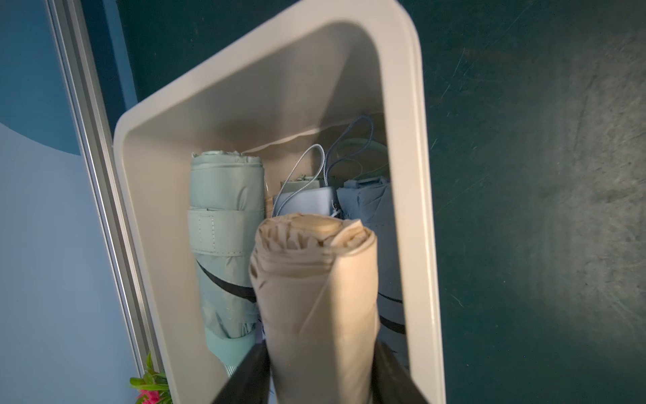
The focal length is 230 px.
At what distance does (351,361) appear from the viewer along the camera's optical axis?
0.239 ft

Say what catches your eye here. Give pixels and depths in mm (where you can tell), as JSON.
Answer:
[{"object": "green umbrella", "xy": [227, 217], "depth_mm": 155}, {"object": "beige umbrella", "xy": [314, 297], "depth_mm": 70}, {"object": "storage box", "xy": [409, 175], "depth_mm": 87}, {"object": "blue umbrella", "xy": [370, 203]}]

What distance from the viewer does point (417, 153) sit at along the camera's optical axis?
0.278 feet

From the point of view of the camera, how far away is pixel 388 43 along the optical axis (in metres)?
0.083

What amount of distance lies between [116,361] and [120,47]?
45.9 centimetres

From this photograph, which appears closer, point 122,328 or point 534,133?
point 534,133

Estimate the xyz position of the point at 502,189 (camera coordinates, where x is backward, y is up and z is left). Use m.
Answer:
(-0.183, 0.022, -0.148)

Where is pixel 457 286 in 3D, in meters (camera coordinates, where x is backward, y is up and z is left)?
(-0.212, -0.060, -0.129)

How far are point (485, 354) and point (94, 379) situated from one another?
1.620 ft

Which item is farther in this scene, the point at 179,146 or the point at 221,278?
the point at 179,146

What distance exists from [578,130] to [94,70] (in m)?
0.538

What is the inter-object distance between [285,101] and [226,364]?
0.607 ft

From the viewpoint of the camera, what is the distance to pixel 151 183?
17.3cm

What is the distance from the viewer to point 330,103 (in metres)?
0.160

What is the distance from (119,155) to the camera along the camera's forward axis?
0.162 meters

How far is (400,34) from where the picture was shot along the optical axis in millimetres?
81

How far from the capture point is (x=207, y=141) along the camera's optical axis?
195 mm

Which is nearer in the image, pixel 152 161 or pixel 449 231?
pixel 152 161
